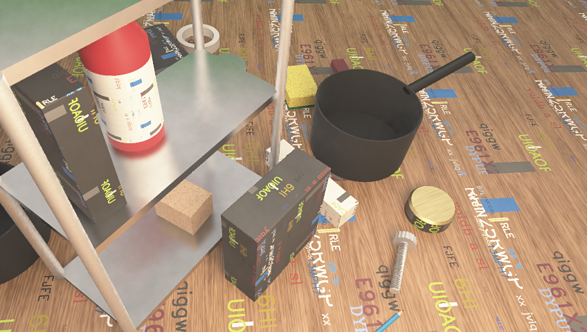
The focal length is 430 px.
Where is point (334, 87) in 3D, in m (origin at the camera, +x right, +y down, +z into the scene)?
(0.083, -0.158, 0.873)

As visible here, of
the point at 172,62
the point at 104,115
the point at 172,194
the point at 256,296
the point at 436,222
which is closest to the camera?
the point at 104,115

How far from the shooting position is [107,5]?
323mm

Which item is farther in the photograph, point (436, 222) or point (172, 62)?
point (172, 62)

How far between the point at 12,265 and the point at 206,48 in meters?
0.610

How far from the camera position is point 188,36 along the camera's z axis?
107.3 cm

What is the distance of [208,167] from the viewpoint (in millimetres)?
798

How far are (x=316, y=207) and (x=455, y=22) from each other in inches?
33.94

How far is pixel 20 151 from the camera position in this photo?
0.990 feet

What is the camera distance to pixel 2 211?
71.0cm

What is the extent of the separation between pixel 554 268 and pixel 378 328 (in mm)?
341

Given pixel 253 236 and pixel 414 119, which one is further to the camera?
pixel 414 119

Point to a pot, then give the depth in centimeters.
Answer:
[369, 117], 93.7 centimeters

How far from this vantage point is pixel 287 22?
531 mm

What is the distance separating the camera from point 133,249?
0.679 meters

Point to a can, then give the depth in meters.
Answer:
[430, 209], 0.753 meters

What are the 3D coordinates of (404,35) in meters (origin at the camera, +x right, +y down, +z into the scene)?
(0.299, -0.351, 1.167)

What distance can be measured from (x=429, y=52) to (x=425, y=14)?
0.624ft

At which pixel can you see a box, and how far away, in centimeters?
(71, 140), 36.6 centimeters

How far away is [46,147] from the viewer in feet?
1.306
